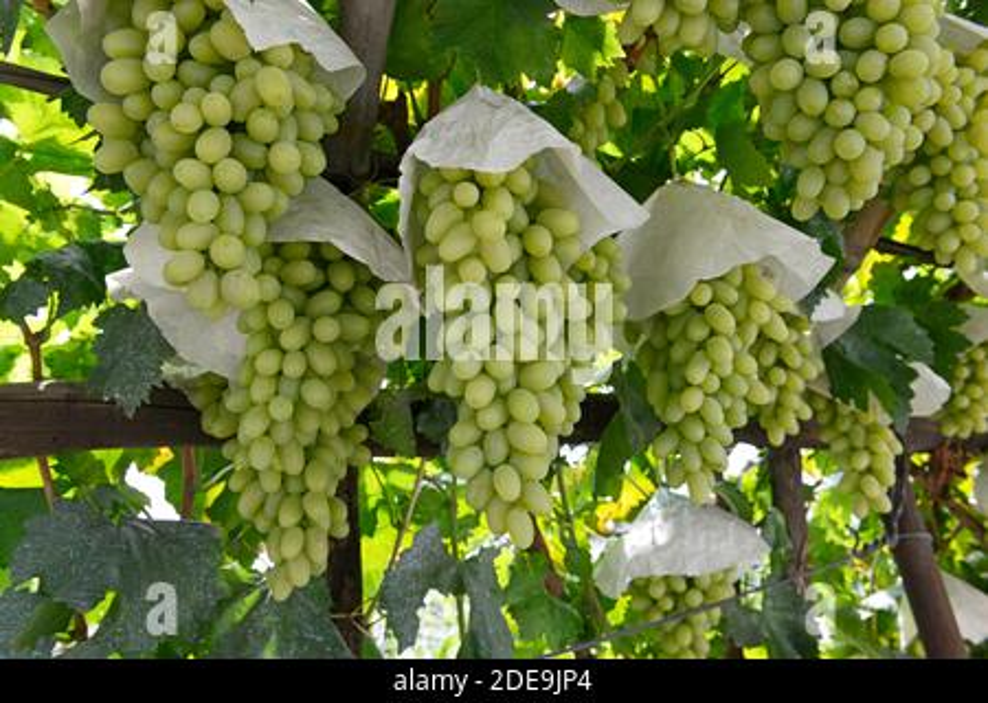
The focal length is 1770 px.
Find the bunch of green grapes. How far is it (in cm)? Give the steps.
Location: (521, 332)
Endpoints: (503, 174), (517, 543)
Span in the image = √((517 - 503)² + (543 - 174)²) = 369 px
True span ≈ 24.4 cm
Distance from the camera = focal length × true span / span in the image = 1770 × 24.4 / 369 = 117.0 cm
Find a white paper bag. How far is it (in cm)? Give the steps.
Location: (290, 227)
Endpoints: (150, 315), (374, 222)
Span in the image = √((374 - 150)² + (315 - 222)²) = 243 px
True span ≈ 17.0 cm
Distance from the camera = focal length × true span / span in the image = 1770 × 17.0 / 243 = 123.8 cm
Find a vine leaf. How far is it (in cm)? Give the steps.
Location: (124, 572)
Endpoints: (18, 548), (218, 596)
Span in the image = √((218 - 18)² + (596 - 548)²) = 206 px
True span ≈ 16.1 cm
Distance from the camera = focal length × true span / span in the image = 1770 × 16.1 / 206 = 138.3 cm
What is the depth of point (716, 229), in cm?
135.0
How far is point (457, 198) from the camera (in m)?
1.160
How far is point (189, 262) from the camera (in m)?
1.118
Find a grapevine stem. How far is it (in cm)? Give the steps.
Location: (38, 376)
Endpoints: (27, 324), (51, 508)
Span in the image = √((51 - 27)² + (508 - 324)²) = 186 px
True span ≈ 17.5 cm
Distance from the camera = focal length × true span / span in the image = 1770 × 17.5 / 186 = 166.5 cm
